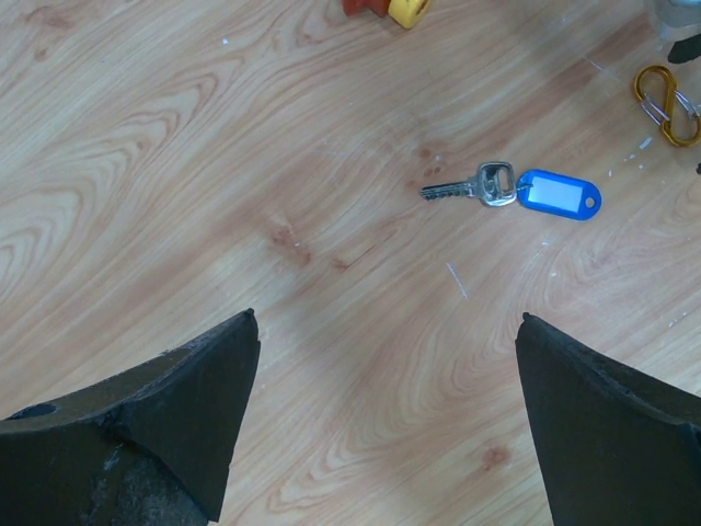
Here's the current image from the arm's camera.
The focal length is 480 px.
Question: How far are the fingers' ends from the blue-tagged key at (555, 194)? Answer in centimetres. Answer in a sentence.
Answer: From the fingertips, the distance to the blue-tagged key at (555, 194) comes to 16.0 cm.

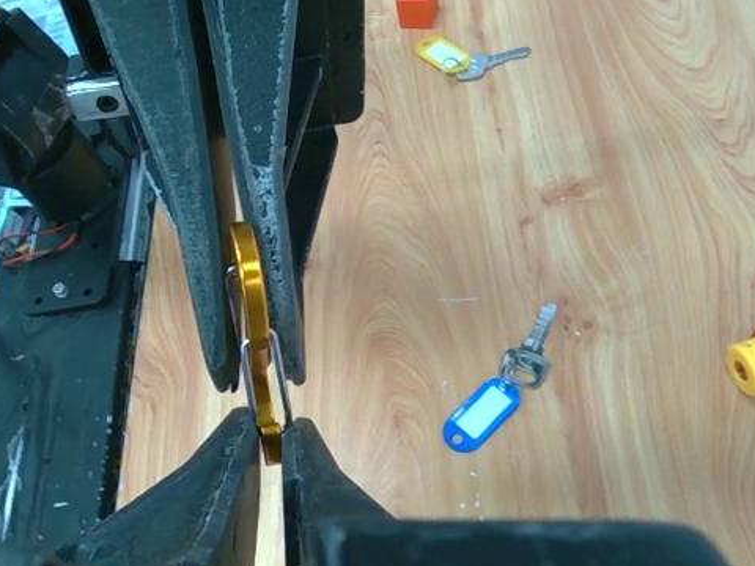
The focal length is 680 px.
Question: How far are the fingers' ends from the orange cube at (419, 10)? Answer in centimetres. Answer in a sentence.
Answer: From the fingertips, the distance to the orange cube at (419, 10) comes to 44.9 cm.

